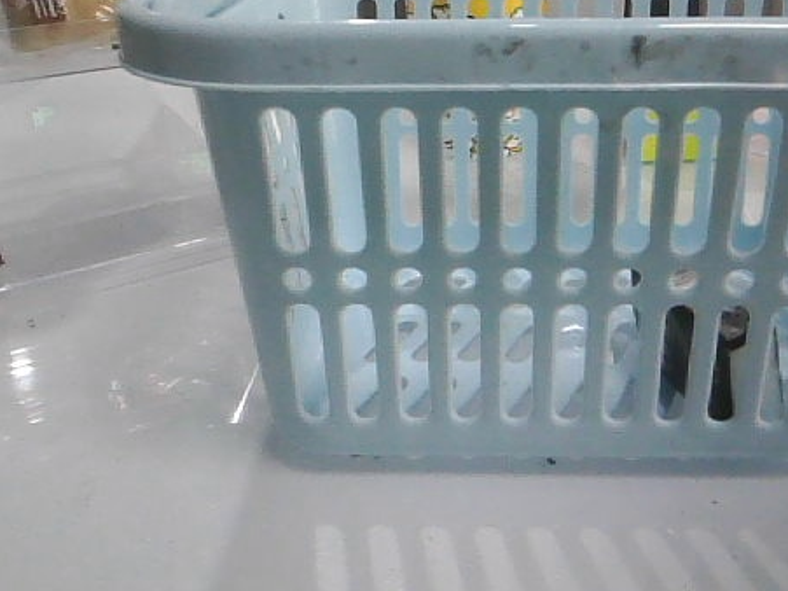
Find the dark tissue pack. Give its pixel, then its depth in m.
(720, 396), 0.327 m
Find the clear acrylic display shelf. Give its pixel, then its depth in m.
(70, 158), 0.665 m
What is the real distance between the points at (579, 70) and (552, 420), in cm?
14.5
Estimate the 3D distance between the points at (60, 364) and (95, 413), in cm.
4.9
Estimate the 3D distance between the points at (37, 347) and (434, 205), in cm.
25.7
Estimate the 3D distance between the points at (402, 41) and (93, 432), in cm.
23.7
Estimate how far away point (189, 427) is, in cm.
36.7
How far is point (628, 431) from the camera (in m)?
0.326
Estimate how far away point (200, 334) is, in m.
0.433
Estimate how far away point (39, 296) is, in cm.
46.8
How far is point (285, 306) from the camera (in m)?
0.304
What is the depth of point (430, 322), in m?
0.306
